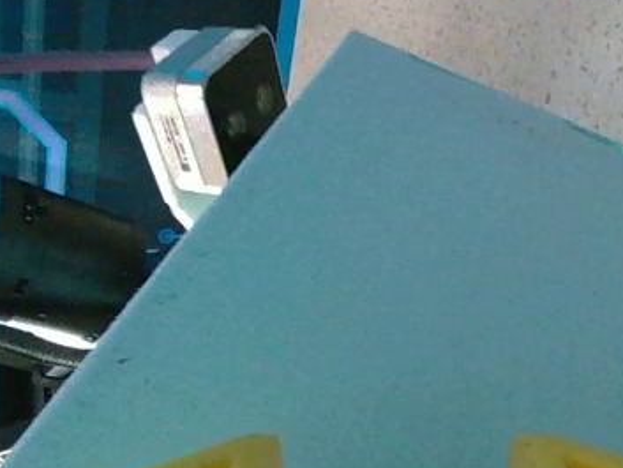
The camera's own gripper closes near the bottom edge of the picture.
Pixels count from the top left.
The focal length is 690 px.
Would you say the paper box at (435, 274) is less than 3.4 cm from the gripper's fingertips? No.
